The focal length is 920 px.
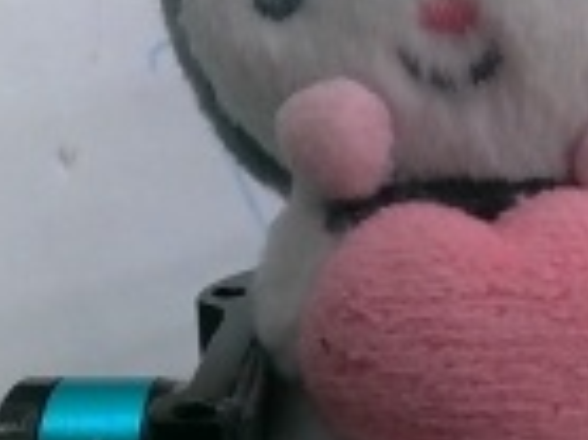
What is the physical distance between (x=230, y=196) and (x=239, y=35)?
139mm

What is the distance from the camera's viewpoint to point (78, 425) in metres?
0.084

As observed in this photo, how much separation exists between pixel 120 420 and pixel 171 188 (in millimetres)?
125

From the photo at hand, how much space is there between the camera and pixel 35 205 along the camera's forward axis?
204 millimetres

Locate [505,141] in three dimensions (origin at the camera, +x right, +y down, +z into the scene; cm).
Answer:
(1.5, -0.5, 6.3)

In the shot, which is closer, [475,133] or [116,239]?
[475,133]

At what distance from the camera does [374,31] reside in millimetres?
62

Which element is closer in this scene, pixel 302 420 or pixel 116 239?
pixel 302 420

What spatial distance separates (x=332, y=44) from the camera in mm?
64

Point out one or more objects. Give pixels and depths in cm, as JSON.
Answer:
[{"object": "small plush doll", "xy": [484, 213], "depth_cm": 6.4}]

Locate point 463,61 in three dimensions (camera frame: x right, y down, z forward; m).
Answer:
(0.011, -0.011, 0.062)

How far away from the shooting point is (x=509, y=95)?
6.2 cm

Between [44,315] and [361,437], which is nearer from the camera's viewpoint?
[361,437]

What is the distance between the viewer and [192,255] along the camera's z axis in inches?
7.79

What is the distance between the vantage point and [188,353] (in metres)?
0.187

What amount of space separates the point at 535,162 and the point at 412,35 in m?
0.012

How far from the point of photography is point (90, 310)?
19.2 centimetres
